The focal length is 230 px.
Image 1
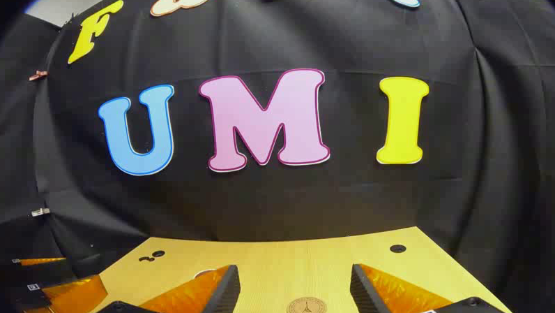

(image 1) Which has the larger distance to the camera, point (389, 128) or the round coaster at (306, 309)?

point (389, 128)

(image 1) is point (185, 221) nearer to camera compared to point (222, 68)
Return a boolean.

false

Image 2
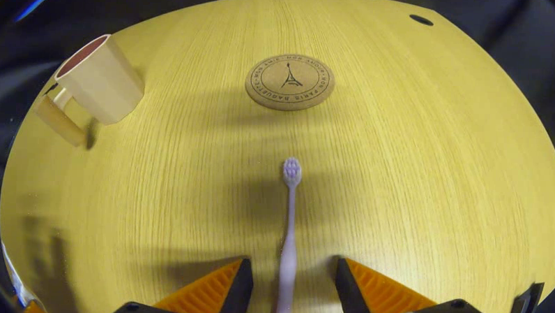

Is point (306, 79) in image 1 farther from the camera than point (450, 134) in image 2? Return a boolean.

true

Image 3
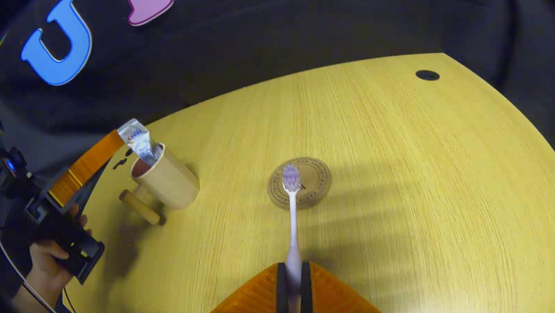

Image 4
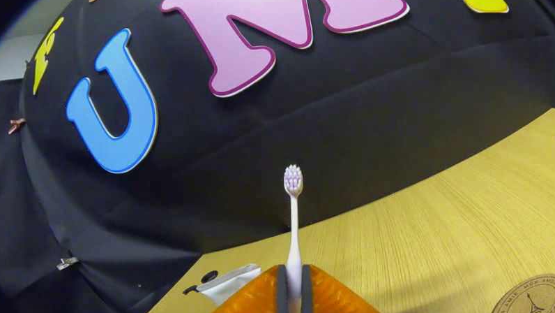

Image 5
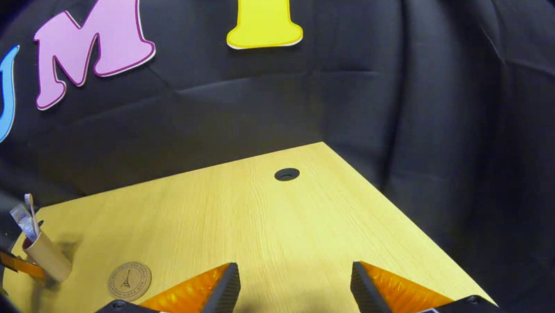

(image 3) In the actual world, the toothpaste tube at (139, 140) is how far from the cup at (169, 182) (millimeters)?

85 millimetres

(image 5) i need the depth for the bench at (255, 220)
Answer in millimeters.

342 millimetres

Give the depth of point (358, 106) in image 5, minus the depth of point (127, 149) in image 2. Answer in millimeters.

330 millimetres

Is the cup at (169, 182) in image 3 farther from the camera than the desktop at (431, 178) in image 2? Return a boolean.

true

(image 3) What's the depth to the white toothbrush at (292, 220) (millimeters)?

156 millimetres

